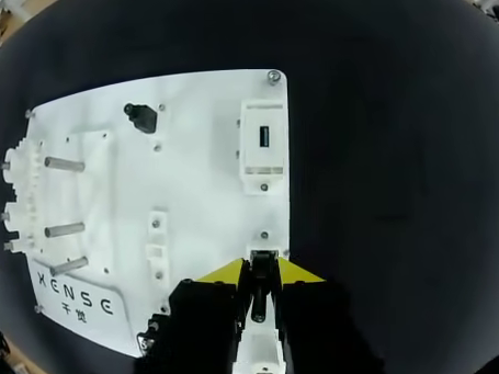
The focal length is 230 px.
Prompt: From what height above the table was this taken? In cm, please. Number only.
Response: 15.7

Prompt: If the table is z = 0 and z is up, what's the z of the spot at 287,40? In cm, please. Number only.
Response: 0.0

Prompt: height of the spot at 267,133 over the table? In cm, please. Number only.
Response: 2.6

